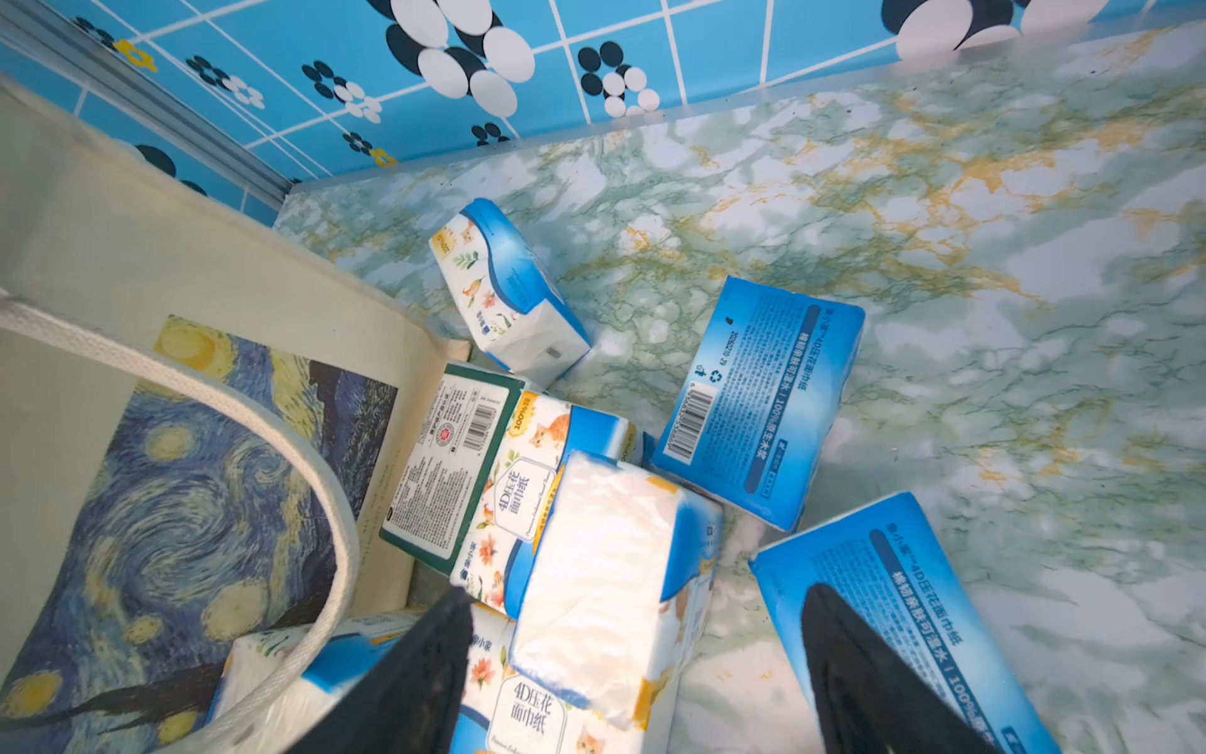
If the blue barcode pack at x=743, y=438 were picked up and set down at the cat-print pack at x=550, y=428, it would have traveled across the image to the left.
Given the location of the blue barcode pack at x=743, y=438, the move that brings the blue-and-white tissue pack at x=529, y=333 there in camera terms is 142mm to the right, 63mm down and 75mm back.
